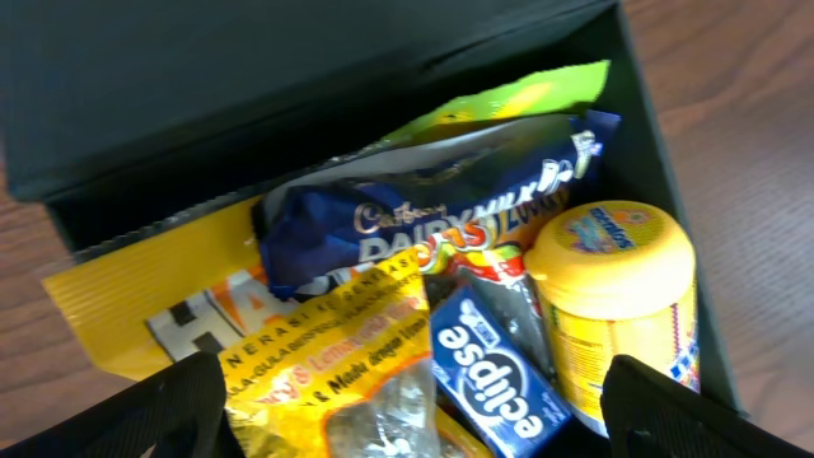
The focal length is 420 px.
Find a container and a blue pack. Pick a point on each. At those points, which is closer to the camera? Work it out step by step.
Container: at (612, 255), depth ~ 14.1 cm
Blue pack: at (510, 402), depth ~ 17.2 cm
Compare the depths: 14.1 < 17.2
Closer to the camera: container
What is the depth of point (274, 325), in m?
0.13
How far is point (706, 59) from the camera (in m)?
0.25
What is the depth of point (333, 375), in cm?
12.4
